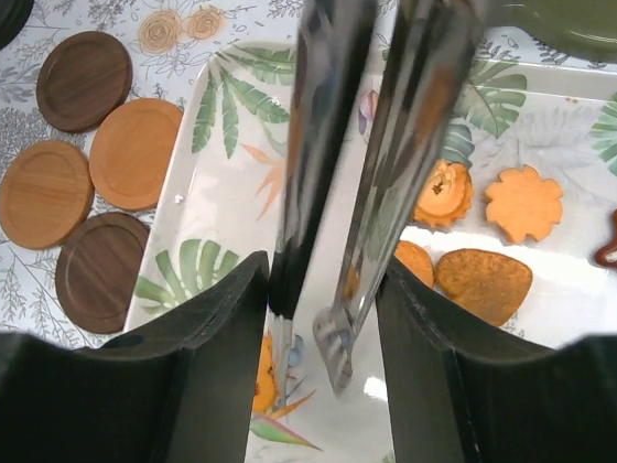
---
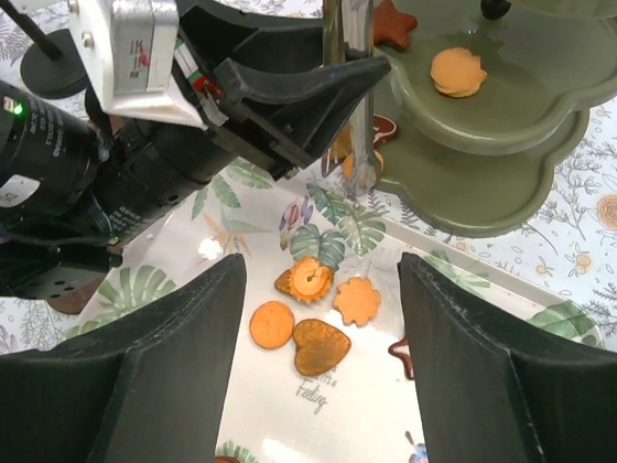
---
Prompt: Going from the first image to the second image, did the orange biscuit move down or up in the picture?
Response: down

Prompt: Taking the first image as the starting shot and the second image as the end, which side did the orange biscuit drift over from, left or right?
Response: right

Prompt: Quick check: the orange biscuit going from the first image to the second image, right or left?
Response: left

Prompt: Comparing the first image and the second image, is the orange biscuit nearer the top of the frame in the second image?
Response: no

